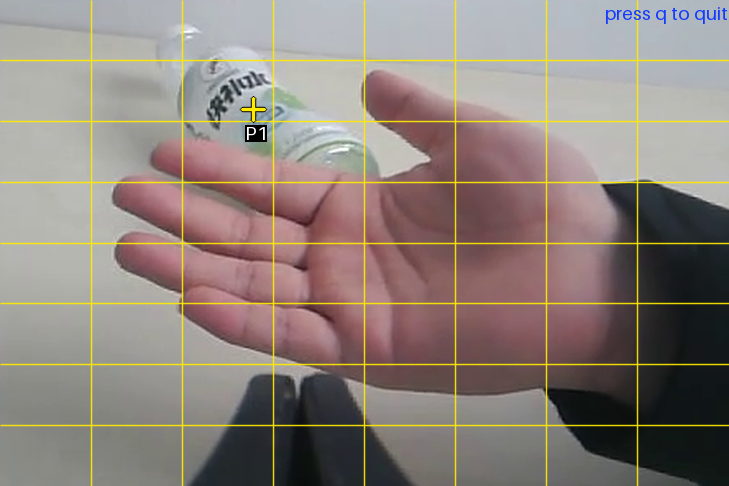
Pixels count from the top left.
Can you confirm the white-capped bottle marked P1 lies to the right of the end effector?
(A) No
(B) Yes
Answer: (A) No
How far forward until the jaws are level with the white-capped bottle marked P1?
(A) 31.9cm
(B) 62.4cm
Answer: (A) 31.9cm
